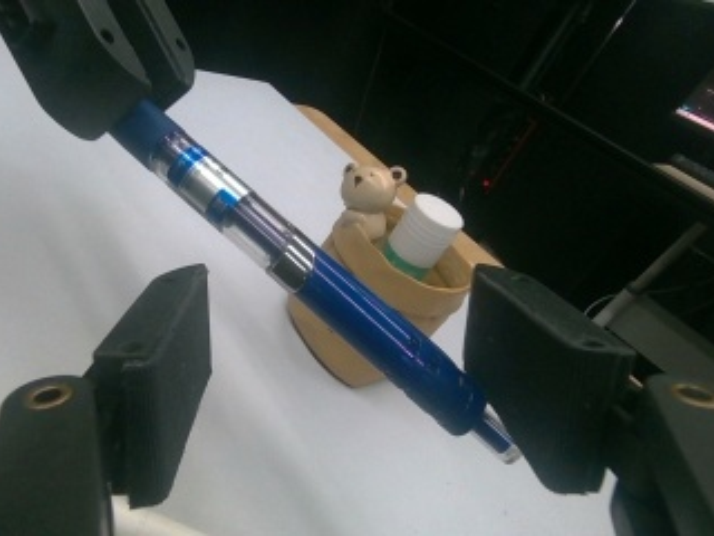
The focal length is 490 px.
Depth to the tan pen holder @ <427, 300>, please. [millimetres]
Answer: 227 millimetres.
The blue pen @ <369, 322> length? [millimetres]
Answer: 107 millimetres.
Measure the blue pen @ <369, 322> to the tan pen holder @ <427, 300>, straight line. [millimetres]
Answer: 148 millimetres.
